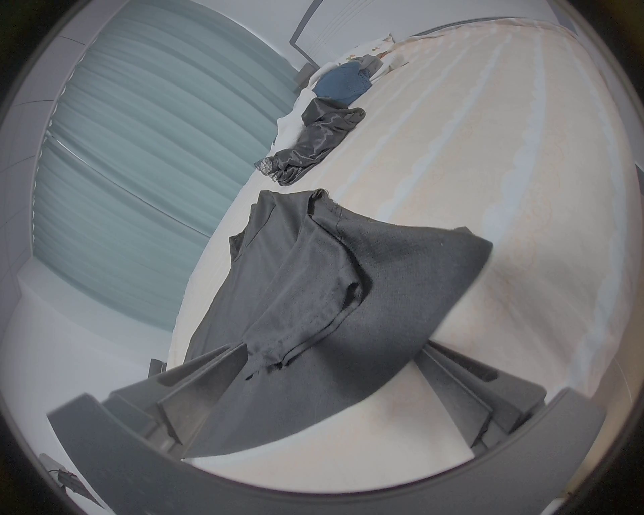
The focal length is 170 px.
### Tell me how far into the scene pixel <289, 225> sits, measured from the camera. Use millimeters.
229 millimeters

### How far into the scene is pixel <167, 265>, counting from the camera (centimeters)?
144.7 centimeters

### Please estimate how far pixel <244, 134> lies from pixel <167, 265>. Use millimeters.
1486 millimeters

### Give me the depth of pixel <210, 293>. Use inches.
17.0 inches

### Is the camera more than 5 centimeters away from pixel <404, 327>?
Yes

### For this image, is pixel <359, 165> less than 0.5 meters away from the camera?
Yes

